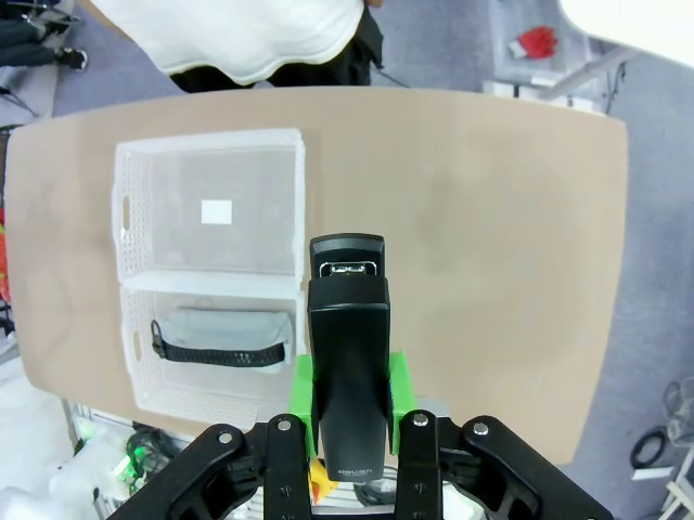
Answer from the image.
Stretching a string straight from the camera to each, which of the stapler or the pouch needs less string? the stapler
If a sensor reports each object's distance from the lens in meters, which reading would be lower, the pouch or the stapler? the stapler
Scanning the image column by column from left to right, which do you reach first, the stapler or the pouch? the pouch
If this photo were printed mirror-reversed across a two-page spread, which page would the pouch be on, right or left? right
